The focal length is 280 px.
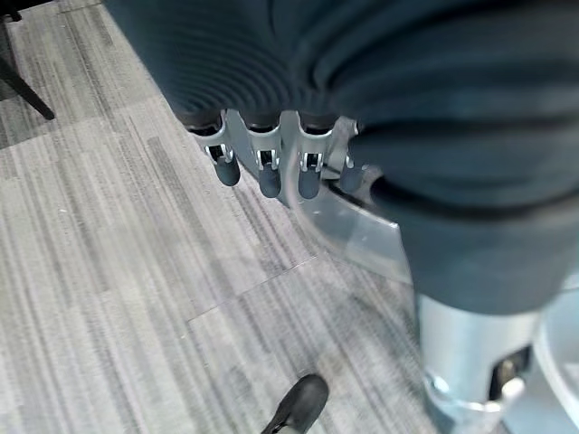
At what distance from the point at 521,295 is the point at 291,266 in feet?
1.778

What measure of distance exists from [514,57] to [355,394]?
0.609m

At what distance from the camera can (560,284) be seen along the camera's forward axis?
0.209 ft

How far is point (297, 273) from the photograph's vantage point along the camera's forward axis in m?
0.595

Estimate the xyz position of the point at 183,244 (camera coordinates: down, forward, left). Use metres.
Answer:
(0.025, 0.587, 0.234)

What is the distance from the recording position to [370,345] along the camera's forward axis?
1.870 feet

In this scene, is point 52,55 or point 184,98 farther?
point 52,55

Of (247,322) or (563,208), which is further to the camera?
(247,322)

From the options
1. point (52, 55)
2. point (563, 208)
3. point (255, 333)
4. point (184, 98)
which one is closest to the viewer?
point (563, 208)

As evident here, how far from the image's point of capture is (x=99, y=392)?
49.9cm

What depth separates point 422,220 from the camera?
6.4cm

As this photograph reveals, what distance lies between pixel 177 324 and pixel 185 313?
0.024 meters

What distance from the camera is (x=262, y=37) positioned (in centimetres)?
5.5

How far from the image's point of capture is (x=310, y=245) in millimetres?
614

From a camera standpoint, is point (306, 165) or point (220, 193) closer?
point (306, 165)

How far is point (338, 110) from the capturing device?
0.068 m

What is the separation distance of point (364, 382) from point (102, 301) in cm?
52.4

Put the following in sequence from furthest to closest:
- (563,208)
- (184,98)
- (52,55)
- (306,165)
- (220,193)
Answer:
1. (52,55)
2. (220,193)
3. (306,165)
4. (184,98)
5. (563,208)

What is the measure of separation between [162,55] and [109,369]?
61.2 cm

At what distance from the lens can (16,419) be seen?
0.475 meters

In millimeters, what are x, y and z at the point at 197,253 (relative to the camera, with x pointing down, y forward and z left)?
(43, 585, 203)

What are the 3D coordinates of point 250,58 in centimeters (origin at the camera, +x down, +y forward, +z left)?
(-3.7, 6.1, 1.0)

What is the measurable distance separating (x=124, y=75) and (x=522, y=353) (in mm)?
889
